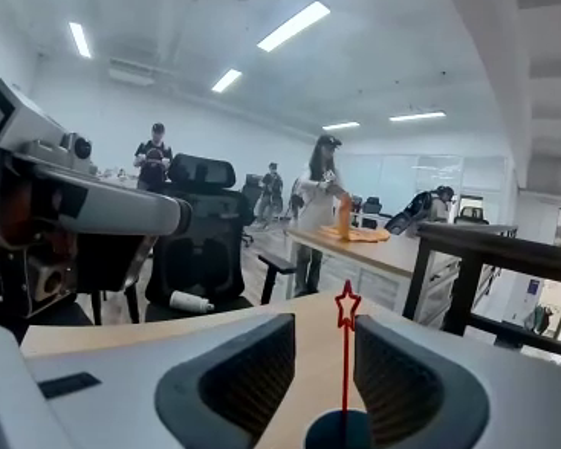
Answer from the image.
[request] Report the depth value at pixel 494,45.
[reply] About 80 cm.
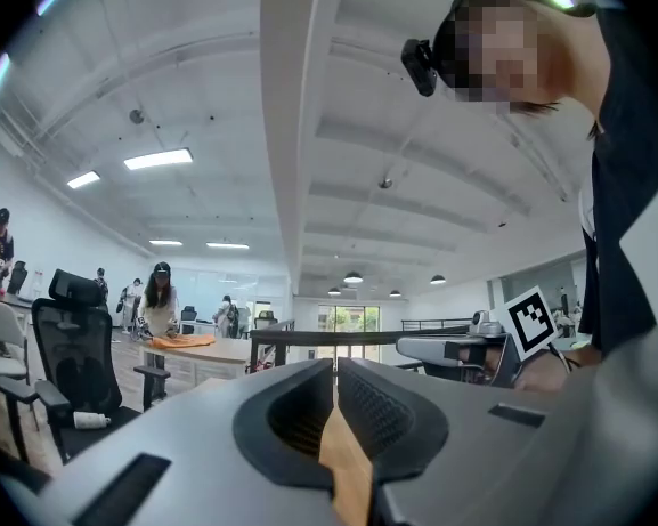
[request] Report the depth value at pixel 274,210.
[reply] About 465 cm.
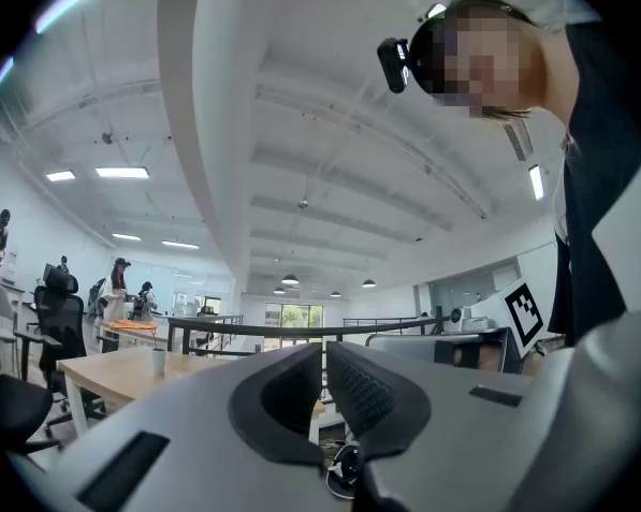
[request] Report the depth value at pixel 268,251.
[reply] About 666 cm.
